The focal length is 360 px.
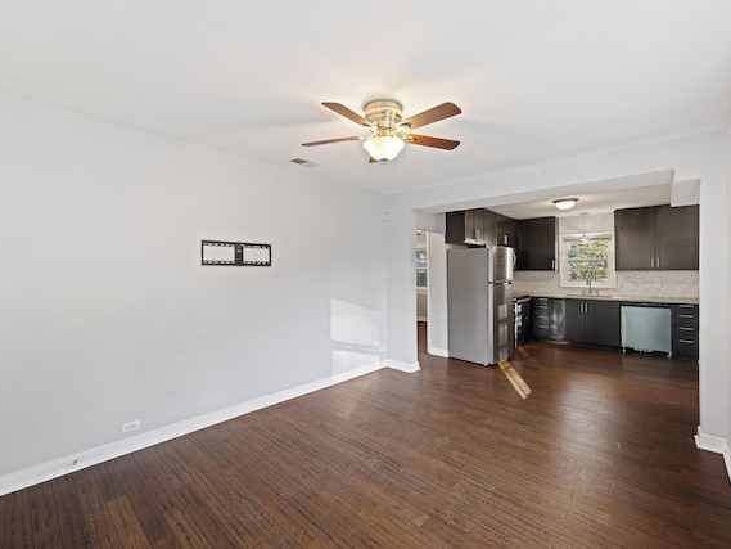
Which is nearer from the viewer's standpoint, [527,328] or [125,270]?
[125,270]

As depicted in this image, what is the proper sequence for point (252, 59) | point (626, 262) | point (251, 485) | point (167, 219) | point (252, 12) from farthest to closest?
1. point (626, 262)
2. point (167, 219)
3. point (251, 485)
4. point (252, 59)
5. point (252, 12)

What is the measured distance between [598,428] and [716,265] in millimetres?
1629

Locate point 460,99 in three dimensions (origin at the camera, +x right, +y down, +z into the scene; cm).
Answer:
(63, -116, 237)

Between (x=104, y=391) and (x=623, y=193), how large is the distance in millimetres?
6253

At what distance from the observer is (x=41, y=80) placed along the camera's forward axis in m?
2.21

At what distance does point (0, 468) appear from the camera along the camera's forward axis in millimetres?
2356

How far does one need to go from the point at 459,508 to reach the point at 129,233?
306cm

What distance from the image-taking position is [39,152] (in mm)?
2483

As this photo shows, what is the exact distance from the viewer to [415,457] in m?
2.75

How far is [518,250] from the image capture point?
7.19 metres

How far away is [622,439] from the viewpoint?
2.96 metres

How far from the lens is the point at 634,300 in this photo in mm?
5772

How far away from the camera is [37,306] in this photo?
8.14ft

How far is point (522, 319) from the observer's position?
646cm

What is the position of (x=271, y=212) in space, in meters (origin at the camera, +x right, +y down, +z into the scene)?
(-0.99, -0.65, 3.83)

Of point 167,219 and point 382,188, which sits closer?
point 167,219

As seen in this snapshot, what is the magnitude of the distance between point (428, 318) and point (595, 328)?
9.50 feet

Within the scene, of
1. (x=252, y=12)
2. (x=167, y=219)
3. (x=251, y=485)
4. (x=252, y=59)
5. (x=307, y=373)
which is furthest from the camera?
(x=307, y=373)

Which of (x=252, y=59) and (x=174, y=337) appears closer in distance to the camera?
(x=252, y=59)

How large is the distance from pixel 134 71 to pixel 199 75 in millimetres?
363

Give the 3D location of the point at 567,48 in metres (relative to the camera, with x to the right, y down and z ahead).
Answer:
(1.03, -1.16, 1.82)

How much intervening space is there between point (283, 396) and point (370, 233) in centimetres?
238
